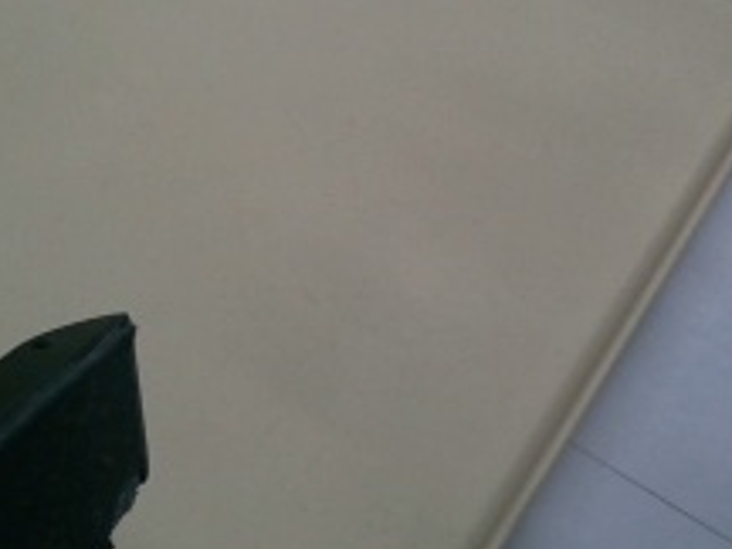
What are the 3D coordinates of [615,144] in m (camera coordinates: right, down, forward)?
(0.078, -0.040, 0.224)

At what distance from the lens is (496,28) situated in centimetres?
25.4

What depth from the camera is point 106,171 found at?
25.6 cm

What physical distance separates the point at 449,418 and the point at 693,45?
14.7 centimetres

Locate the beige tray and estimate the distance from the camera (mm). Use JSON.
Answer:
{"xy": [303, 177], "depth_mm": 240}

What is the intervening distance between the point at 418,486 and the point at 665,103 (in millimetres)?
141

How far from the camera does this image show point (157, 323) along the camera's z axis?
22.6cm

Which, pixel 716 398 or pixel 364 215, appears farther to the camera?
pixel 364 215

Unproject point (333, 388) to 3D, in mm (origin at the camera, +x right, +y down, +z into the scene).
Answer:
(-8, 32, 206)

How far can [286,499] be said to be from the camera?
0.640 feet

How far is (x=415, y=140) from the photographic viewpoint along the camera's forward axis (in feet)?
0.783

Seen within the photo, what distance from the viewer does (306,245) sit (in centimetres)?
22.8

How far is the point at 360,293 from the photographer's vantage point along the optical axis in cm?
21.8

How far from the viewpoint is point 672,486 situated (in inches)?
7.03

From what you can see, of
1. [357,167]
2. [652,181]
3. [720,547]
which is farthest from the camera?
[357,167]

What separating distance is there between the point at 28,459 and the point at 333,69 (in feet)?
0.687

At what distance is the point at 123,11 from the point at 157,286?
123 millimetres

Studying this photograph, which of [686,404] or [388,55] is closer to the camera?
[686,404]
